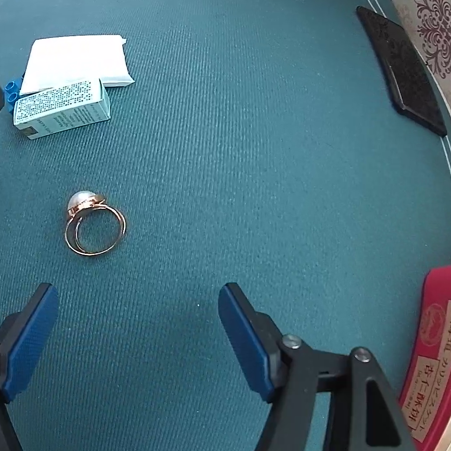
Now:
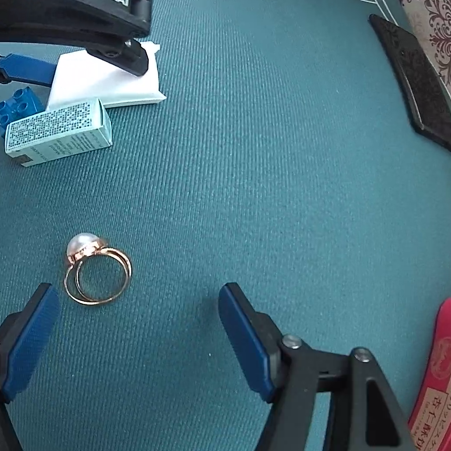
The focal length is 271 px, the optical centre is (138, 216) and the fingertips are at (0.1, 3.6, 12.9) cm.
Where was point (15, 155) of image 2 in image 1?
[22, 127]
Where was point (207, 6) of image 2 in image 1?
out of view
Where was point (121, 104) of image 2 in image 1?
[119, 84]
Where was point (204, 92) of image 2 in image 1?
[193, 73]
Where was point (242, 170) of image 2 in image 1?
[227, 138]
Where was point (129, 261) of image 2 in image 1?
[123, 217]
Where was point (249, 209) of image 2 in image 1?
[233, 172]
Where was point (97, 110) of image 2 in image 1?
[97, 86]
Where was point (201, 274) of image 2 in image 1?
[189, 229]
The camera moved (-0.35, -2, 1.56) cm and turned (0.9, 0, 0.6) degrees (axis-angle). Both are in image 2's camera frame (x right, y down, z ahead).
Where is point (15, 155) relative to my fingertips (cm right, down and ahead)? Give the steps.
Match in image 1: (22, 127)
Lens distortion: too large to triangulate
Depth by eye ≈ 15.0 cm
Right of the camera ≈ -7.5 cm
Down from the camera ≈ -3.7 cm
Offset = (right, down, depth) - fingertips = (-7.5, -3.7, 15.0) - (0.1, 3.6, 12.9) = (-7.6, -7.3, 2.1) cm
If I closed now, would that point be between the fingertips? no
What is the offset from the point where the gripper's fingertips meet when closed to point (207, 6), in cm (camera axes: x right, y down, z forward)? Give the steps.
Match in image 1: out of view, so can't triangulate
Depth by eye ≈ 18.4 cm
Right of the camera ≈ 6.2 cm
Down from the camera ≈ -19.0 cm
Offset = (right, down, depth) - fingertips = (6.2, -19.0, 18.4) - (0.1, 3.6, 12.9) = (6.1, -22.6, 5.5) cm
If I closed now, would that point be between the fingertips? no
